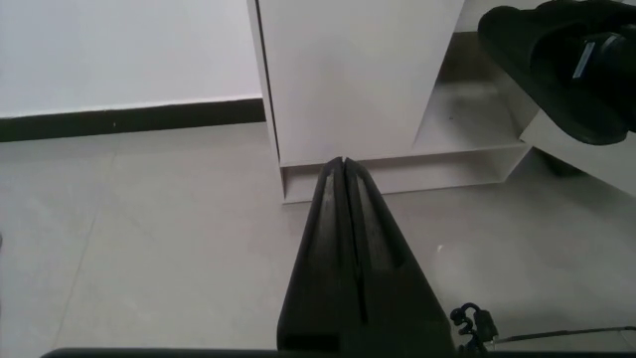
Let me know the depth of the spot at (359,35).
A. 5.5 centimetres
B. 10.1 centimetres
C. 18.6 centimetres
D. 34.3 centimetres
D
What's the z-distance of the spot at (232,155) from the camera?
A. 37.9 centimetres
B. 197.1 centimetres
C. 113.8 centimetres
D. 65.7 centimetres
D
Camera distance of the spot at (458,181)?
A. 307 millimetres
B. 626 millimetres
B
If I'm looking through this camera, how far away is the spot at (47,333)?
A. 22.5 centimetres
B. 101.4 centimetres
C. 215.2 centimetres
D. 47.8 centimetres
D
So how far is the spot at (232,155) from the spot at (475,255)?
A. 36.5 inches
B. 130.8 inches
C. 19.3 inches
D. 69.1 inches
C
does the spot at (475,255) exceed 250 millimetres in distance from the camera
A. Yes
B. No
A
